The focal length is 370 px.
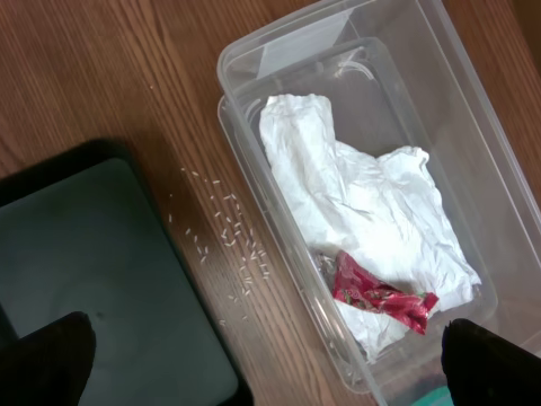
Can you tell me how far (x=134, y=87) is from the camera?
0.343 metres

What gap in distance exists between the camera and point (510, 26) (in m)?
0.415

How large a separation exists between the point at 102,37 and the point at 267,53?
0.169m

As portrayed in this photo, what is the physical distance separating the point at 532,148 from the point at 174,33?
409mm

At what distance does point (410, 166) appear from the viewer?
365 mm

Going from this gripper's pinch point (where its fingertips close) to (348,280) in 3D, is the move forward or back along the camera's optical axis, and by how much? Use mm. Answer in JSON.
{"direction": "forward", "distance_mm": 226}

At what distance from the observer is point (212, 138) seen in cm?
35.3

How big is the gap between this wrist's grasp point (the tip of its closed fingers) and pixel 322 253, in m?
0.252

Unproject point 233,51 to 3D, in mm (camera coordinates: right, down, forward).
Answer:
(-26, -106, 256)

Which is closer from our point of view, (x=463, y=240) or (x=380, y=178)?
(x=380, y=178)

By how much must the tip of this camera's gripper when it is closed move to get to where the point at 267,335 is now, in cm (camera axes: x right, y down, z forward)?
(-0.2, 9.4, 25.9)

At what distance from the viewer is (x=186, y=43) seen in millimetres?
353

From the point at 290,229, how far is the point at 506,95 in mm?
320

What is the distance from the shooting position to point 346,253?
34.0cm

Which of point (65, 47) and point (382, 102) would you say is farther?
point (382, 102)

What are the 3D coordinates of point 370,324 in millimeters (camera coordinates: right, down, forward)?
(97, 117, 353)

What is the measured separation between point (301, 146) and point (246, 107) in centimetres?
7.0

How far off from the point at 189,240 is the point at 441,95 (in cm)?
26.7

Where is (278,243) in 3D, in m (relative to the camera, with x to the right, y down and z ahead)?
(0.008, 0.039, 0.359)

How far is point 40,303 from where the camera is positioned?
0.320m

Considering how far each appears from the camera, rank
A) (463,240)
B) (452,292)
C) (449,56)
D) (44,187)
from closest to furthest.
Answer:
(449,56), (44,187), (452,292), (463,240)

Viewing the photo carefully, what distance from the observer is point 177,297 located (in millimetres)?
339

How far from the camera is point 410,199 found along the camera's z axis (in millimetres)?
361

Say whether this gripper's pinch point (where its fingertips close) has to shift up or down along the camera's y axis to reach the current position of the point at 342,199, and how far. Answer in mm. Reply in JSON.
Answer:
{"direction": "up", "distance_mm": 38}

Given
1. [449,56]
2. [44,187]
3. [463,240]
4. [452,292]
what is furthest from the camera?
[463,240]

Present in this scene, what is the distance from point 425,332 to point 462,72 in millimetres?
251

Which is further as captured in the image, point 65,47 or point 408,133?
point 408,133
